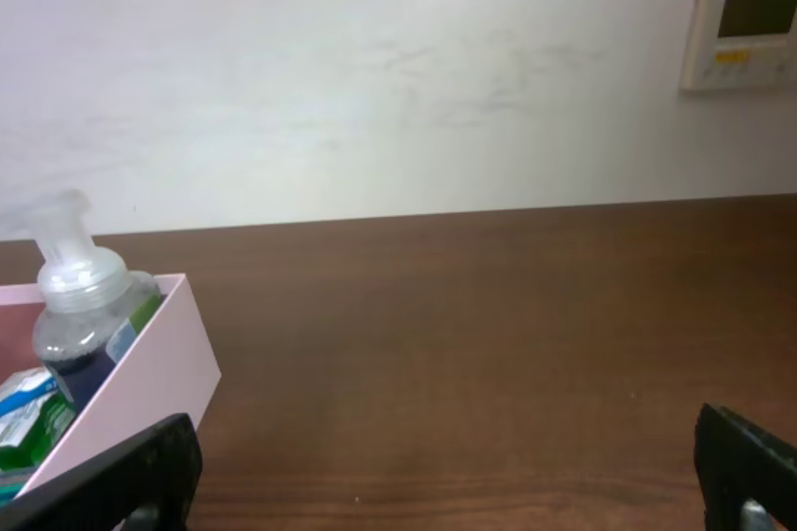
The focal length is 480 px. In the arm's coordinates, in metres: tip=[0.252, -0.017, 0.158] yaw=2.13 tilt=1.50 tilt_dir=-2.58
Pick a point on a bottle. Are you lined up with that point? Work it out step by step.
Bottle: at (80, 301)
Where the gripper would land if lowered vertically: below the picture
Error right in the picture ≈ -0.192 m
Error up in the picture ≈ 0.149 m
Picture right, in the arm's axes = (cos(yaw), sin(yaw)) = (cos(2.13), sin(2.13)) = (-0.531, 0.848)
Picture up, in the arm's axes = (-sin(yaw), cos(yaw)) = (-0.848, -0.531)
Move = error right × picture right + error up × picture up = -0.192 × (-0.531, 0.848) + 0.149 × (-0.848, -0.531) = (-0.024, -0.242) m
New position = tip + move = (0.252, -0.017) + (-0.024, -0.242) = (0.228, -0.259) m
Length of the move = √((-0.024)² + (-0.242)²) = 0.243 m
Lined up (within 0.02 m)? 0.243 ≥ 0.02, so no
